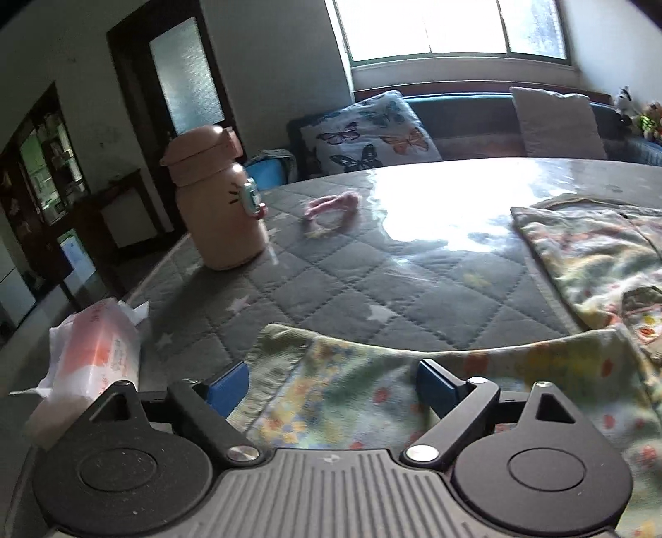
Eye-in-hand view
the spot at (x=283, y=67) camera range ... 1.490 m
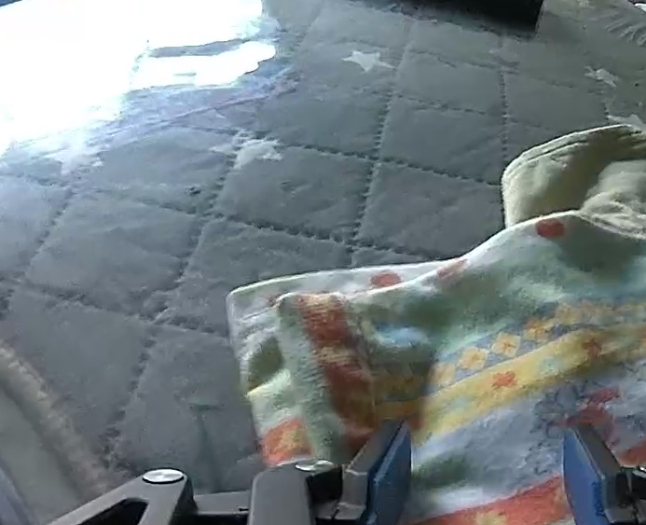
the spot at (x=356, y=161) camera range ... 0.282 m
